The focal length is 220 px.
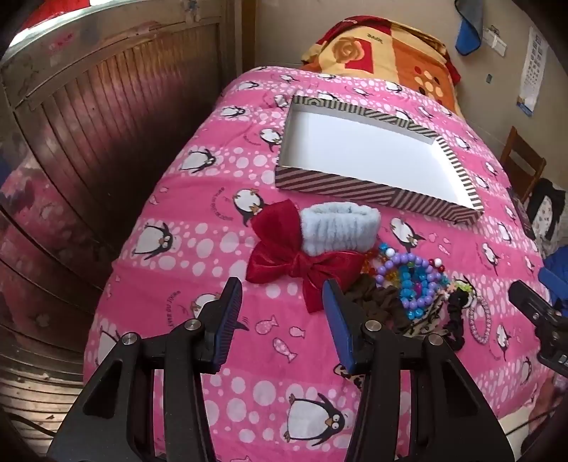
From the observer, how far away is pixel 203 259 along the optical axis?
20.6 centimetres

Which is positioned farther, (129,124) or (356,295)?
(129,124)

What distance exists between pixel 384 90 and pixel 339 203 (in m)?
0.484

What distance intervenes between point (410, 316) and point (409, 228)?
0.391 feet

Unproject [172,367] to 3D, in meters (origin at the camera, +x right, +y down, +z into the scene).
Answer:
(-0.035, 0.043, 0.054)

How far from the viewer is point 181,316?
17.4 centimetres

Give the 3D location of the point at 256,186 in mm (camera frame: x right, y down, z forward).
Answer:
(-30, -57, 266)

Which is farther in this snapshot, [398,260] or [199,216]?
[199,216]

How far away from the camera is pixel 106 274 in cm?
29.2

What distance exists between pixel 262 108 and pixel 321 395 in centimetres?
44.3

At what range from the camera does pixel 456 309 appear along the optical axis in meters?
0.159

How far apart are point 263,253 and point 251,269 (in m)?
0.019

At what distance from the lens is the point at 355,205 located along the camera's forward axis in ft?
0.695

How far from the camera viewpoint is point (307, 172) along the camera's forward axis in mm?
233

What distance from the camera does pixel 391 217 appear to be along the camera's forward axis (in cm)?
25.3

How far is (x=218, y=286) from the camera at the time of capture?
19.4cm

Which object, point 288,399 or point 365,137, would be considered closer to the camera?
point 288,399

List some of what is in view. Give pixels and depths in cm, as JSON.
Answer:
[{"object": "red bow", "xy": [284, 256], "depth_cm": 19.6}, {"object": "striped box tray", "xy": [330, 183], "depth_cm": 24.2}, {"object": "light blue scrunchie", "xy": [341, 227], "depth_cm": 18.8}]
